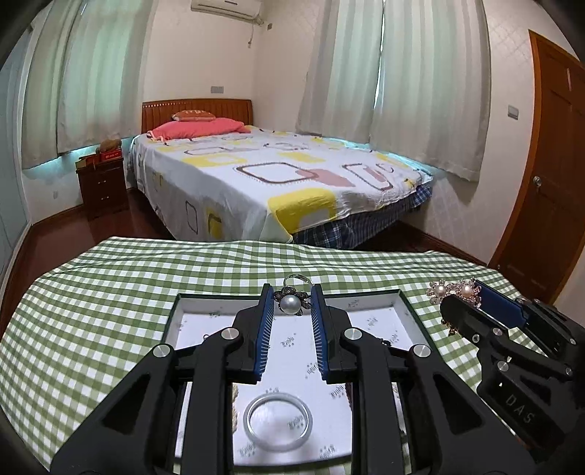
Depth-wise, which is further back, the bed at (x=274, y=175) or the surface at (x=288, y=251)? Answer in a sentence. Of the bed at (x=274, y=175) and the surface at (x=288, y=251), the camera is farther from the bed at (x=274, y=175).
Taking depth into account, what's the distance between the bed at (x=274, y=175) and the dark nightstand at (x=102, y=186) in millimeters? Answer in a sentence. A straight line from the bed at (x=274, y=175) to the dark nightstand at (x=102, y=186) would be 1702 mm long.
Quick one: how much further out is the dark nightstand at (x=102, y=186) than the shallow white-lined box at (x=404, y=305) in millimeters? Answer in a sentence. The dark nightstand at (x=102, y=186) is more remote from the camera than the shallow white-lined box at (x=404, y=305) by 1054 mm.
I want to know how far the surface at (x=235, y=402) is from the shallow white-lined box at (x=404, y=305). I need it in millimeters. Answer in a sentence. From the surface at (x=235, y=402) to the shallow white-lined box at (x=404, y=305) it is 265 mm.
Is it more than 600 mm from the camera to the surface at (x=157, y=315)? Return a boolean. False
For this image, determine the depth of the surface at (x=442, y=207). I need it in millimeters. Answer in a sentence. The estimated depth of the surface at (x=442, y=207) from the camera is 1387 mm.
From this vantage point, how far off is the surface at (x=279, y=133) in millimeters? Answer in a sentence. From the lens, the surface at (x=279, y=133) is about 2031 mm away.
